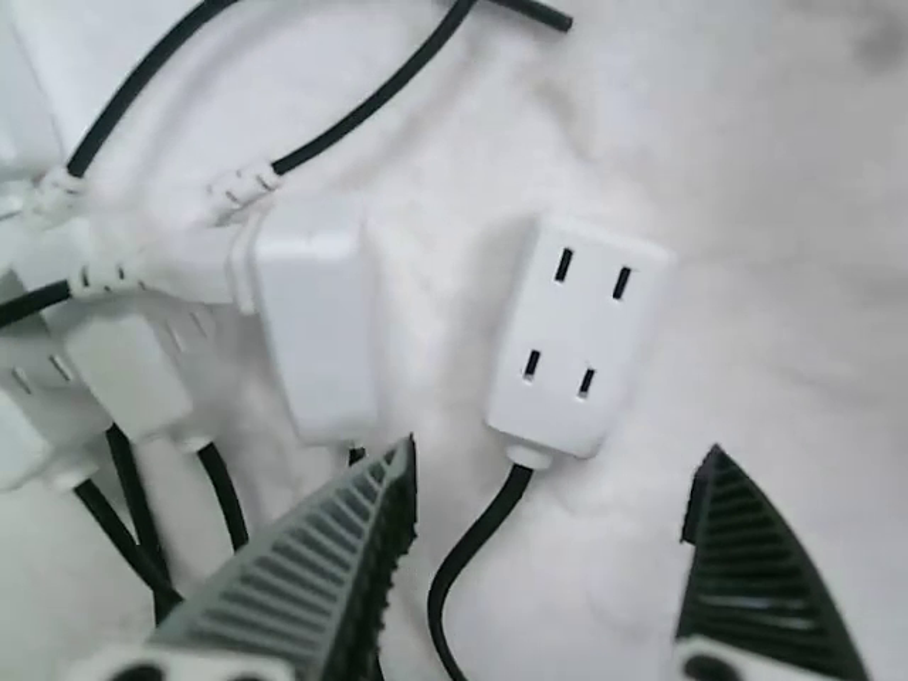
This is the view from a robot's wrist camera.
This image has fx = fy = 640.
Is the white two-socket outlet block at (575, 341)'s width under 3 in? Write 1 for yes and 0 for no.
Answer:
1
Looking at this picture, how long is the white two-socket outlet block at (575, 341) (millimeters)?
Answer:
Approximately 49 mm
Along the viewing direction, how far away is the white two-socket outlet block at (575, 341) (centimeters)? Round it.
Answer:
Approximately 14 cm
